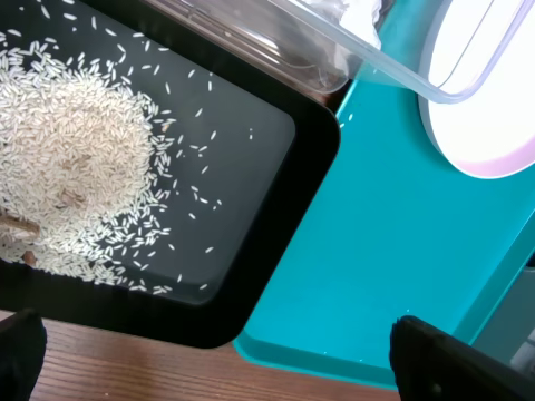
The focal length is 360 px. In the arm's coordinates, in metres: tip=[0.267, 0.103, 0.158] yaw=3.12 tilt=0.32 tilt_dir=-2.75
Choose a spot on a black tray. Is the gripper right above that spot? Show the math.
Black tray: at (264, 176)
Spot straight below the gripper: (146, 174)
Offset right in the image ~ 0.087 m
Offset up in the image ~ -0.007 m
Image right, in the arm's axes = (cos(yaw), sin(yaw)) = (cos(3.12), sin(3.12)) = (-1.000, 0.022)
Image up, in the arm's axes = (-sin(yaw), cos(yaw)) = (-0.022, -1.000)
Move = offset right * image right + offset up * image up = 0.087 * (-1.000, 0.022) + (-0.007) * (-0.022, -1.000) = (-0.087, 0.009) m
New position = tip + move = (0.267, 0.103) + (-0.087, 0.009) = (0.180, 0.112) m
Length of the move = sqrt((-0.087)**2 + 0.009**2) = 0.087 m
Lined up (within 0.02 m)? 0.087 >= 0.02, so no
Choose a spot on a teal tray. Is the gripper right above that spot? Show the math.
Teal tray: at (417, 237)
Spot straight below the gripper: (146, 174)
Offset right in the image ~ 0.250 m
Offset up in the image ~ -0.079 m
Image right, in the arm's axes = (cos(yaw), sin(yaw)) = (cos(3.12), sin(3.12)) = (-1.000, 0.022)
Image up, in the arm's axes = (-sin(yaw), cos(yaw)) = (-0.022, -1.000)
Move = offset right * image right + offset up * image up = 0.250 * (-1.000, 0.022) + (-0.079) * (-0.022, -1.000) = (-0.248, 0.085) m
New position = tip + move = (0.267, 0.103) + (-0.248, 0.085) = (0.019, 0.188) m
Length of the move = sqrt((-0.248)**2 + 0.085**2) = 0.262 m
Lined up (within 0.02 m)? 0.262 >= 0.02, so no
